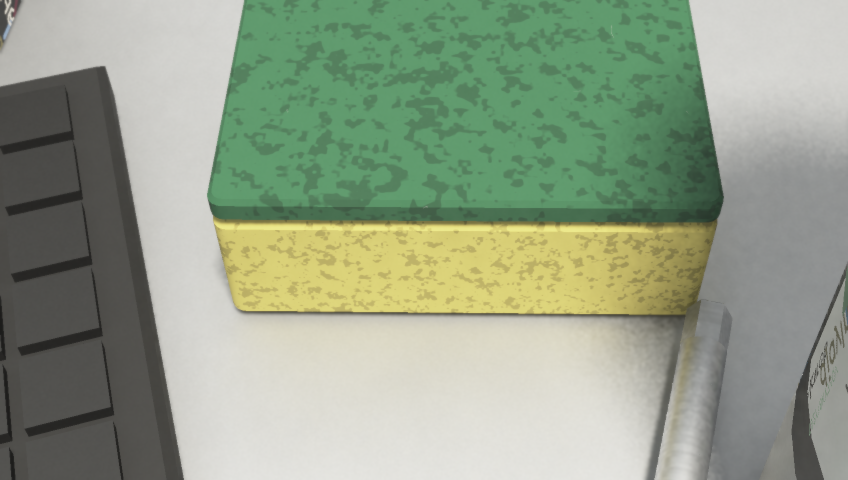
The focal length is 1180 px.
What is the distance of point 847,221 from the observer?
269 millimetres

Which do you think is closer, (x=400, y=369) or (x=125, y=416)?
(x=125, y=416)

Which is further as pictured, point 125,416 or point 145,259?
point 145,259

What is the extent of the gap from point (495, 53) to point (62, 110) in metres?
0.101

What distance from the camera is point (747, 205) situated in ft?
0.893

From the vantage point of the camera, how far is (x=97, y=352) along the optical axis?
0.230 m

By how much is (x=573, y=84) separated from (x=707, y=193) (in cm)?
3.8

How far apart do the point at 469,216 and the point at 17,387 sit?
0.306ft

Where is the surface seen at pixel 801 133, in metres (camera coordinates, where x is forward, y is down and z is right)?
(0.286, -0.026, 0.091)

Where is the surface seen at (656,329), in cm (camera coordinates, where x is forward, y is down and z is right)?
(25.1, 1.9, 4.9)

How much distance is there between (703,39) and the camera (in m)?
0.309

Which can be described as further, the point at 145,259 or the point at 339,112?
the point at 145,259

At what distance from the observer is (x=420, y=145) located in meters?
0.235

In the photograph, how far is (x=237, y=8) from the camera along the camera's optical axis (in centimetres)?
32.1

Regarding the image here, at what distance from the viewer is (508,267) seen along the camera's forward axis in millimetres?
240

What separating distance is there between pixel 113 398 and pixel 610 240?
101 millimetres

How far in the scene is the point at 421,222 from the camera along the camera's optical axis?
9.11 inches

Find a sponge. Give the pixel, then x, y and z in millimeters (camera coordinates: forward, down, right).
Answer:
(466, 157), at (233, -16, 8)
